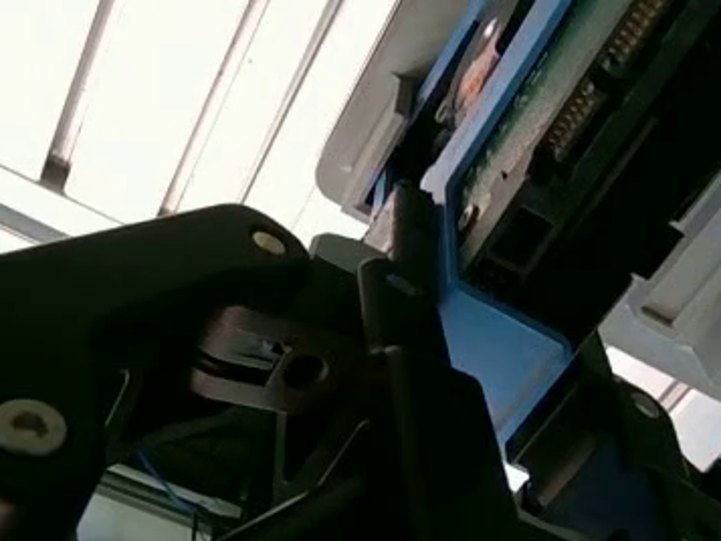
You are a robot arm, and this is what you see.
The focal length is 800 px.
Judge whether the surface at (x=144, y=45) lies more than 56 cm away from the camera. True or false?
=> False
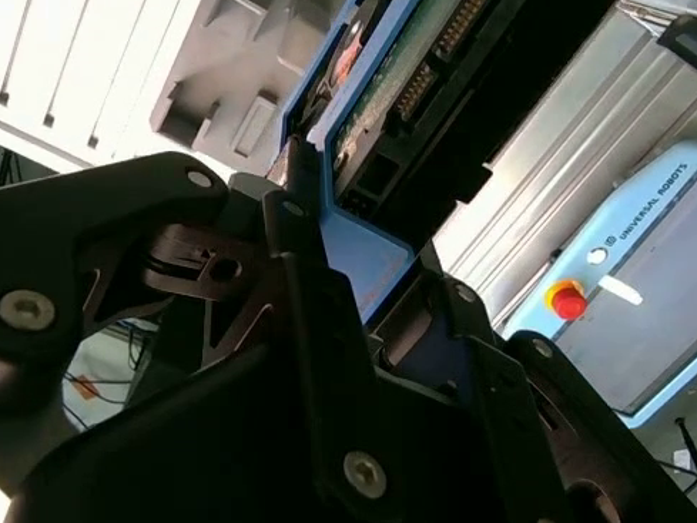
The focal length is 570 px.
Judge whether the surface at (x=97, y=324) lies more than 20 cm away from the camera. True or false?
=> False
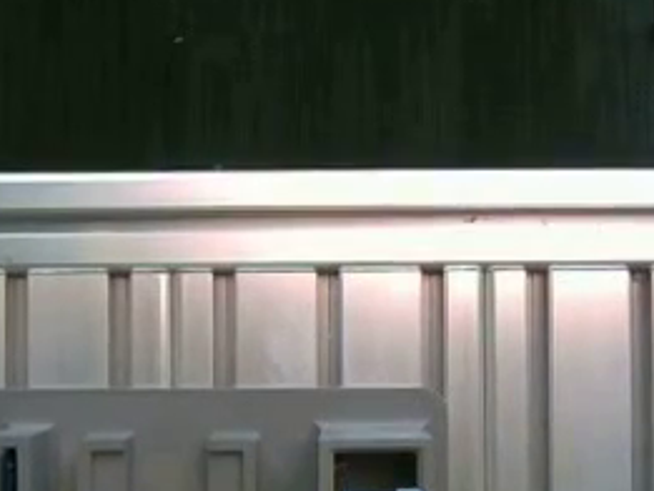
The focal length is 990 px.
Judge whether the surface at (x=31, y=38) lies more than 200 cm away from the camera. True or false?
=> False
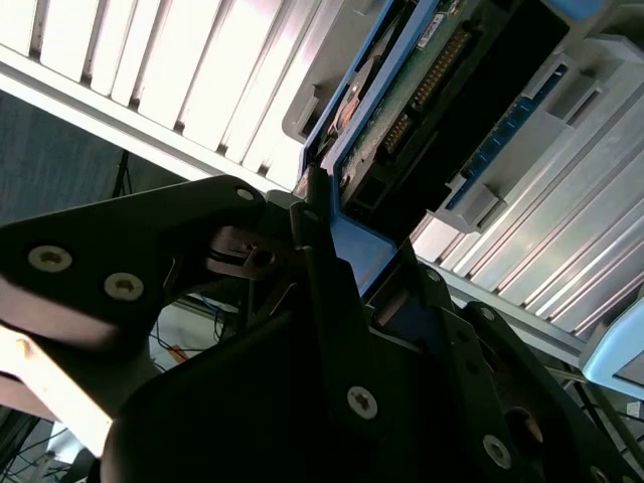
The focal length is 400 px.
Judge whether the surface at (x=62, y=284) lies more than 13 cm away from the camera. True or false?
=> False
